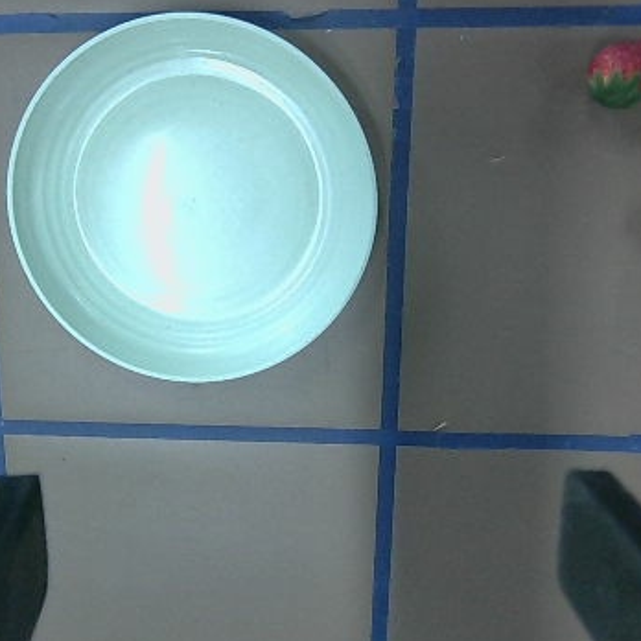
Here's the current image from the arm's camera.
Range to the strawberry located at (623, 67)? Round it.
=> about 17in
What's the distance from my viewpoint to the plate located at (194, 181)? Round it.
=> about 19in
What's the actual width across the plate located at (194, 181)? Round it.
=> about 8in
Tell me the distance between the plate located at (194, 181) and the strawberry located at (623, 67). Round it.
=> about 9in
